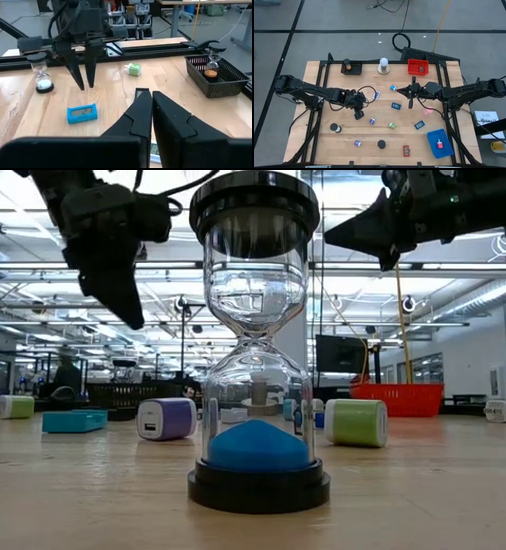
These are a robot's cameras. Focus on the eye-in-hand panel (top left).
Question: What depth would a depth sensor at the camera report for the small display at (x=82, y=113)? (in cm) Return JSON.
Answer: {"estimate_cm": 41.3}

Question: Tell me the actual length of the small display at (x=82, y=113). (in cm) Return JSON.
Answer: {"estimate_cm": 6.4}

